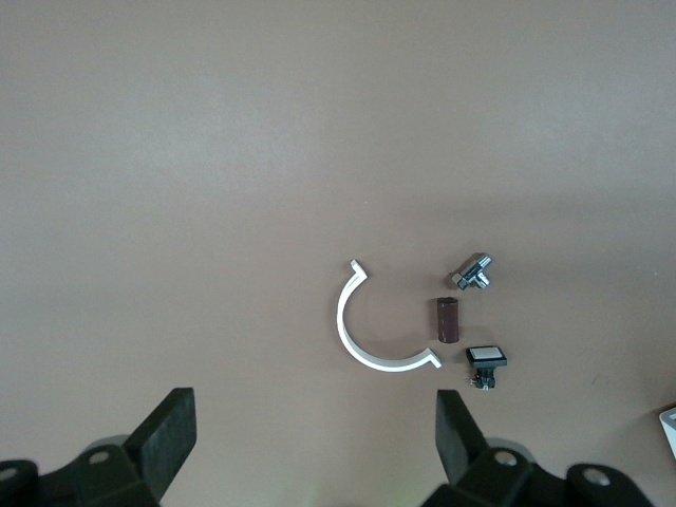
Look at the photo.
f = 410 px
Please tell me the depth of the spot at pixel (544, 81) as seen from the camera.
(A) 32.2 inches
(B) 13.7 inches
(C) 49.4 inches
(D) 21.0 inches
D
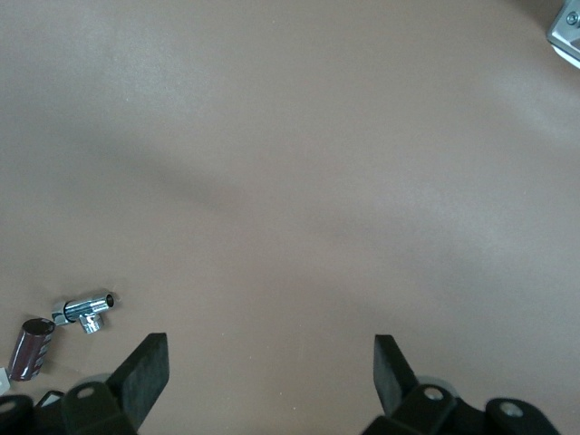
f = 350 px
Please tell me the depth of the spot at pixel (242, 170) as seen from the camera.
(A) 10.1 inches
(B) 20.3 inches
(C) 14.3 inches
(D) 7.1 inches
C
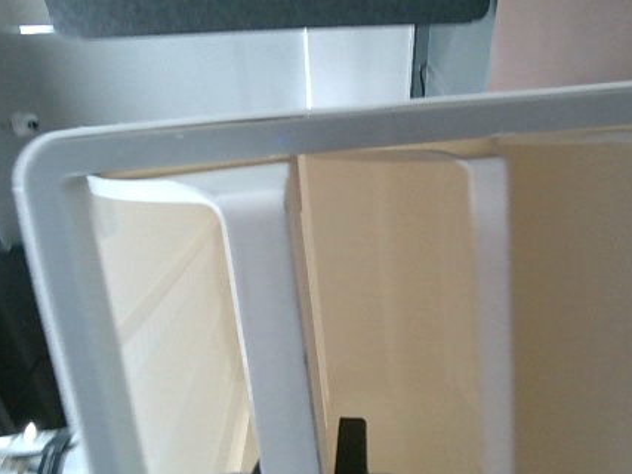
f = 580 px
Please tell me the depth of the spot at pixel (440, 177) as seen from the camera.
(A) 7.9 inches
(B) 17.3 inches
A
